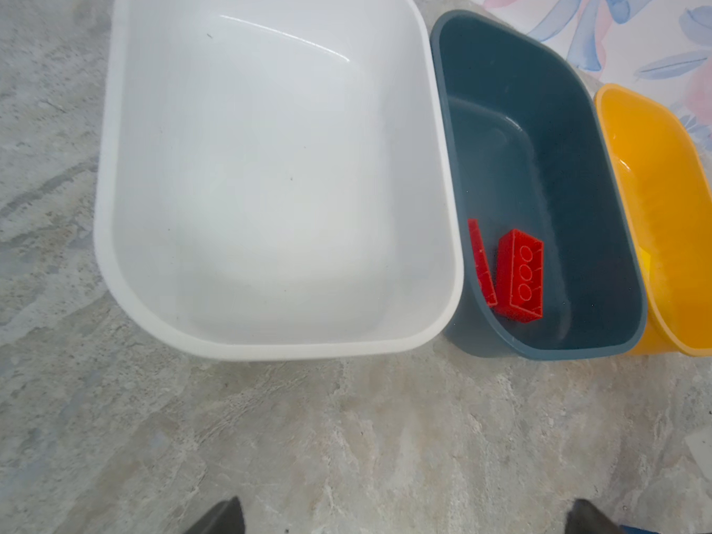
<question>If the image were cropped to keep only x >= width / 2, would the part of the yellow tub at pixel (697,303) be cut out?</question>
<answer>no</answer>
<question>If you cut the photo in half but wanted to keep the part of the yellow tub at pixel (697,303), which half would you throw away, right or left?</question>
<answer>left</answer>
